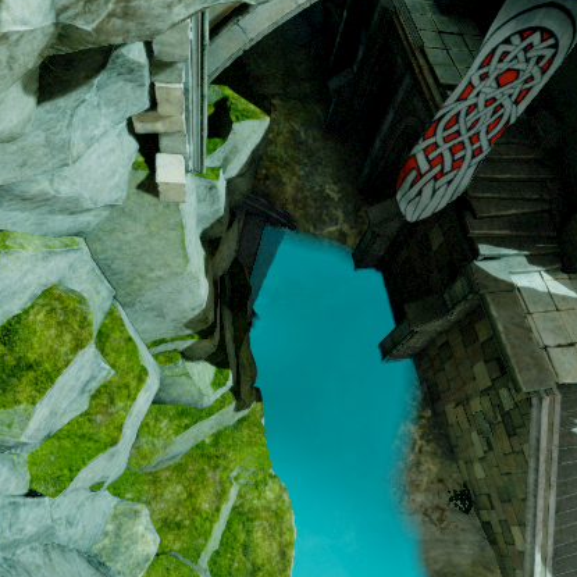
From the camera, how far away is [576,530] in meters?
10.3

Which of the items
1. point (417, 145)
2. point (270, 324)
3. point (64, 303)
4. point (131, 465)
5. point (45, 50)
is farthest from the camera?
point (270, 324)

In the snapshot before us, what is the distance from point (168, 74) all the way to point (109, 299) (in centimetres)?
362

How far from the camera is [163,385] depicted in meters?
8.77

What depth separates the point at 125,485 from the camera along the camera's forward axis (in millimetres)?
9235

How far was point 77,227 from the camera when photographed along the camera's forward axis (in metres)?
5.87

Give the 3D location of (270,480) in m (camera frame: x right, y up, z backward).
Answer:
(-0.34, -4.09, -10.02)

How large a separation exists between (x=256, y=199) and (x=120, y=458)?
9774mm

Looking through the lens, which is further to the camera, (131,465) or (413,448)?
(413,448)

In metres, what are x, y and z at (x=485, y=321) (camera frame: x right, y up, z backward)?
(4.84, -0.78, -10.57)

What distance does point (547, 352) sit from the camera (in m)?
9.51

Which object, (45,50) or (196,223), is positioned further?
(196,223)

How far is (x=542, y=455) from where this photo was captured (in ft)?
30.8

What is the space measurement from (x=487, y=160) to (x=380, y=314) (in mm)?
6556

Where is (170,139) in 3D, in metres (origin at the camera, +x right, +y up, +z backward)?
(-1.54, 1.99, -5.88)

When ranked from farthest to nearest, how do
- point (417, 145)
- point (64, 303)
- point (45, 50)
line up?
1. point (417, 145)
2. point (64, 303)
3. point (45, 50)

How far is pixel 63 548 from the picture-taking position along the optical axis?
703 centimetres

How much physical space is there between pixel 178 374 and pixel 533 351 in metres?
7.41

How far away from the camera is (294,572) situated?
39.4 ft

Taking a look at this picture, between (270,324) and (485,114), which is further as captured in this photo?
(270,324)

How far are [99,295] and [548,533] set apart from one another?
10.4 metres

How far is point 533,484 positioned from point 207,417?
7.14 m

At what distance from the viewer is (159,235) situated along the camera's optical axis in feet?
21.7
